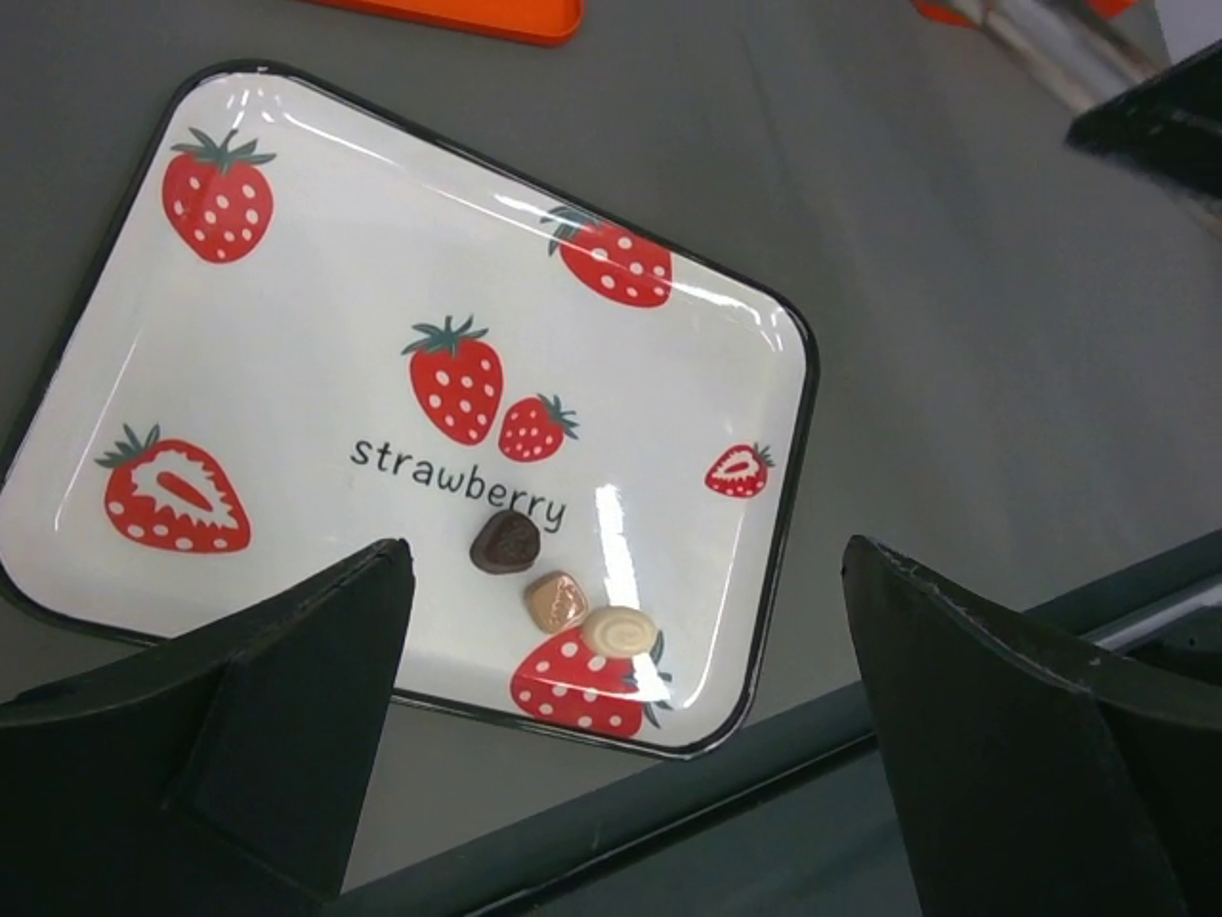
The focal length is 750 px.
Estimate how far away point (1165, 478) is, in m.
0.57
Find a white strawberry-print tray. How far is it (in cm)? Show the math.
Position in the image: (350, 335)
Opposite edges: (78, 321), (793, 490)
Span in the image = sqrt((793 - 78)^2 + (490 - 321)^2) = 735 px
Physical span: about 35.4 cm
Depth = focal length * physical span / span in the image = 750 * 35.4 / 735 = 36.1 cm
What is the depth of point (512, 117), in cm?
40.5
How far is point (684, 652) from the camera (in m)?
0.40
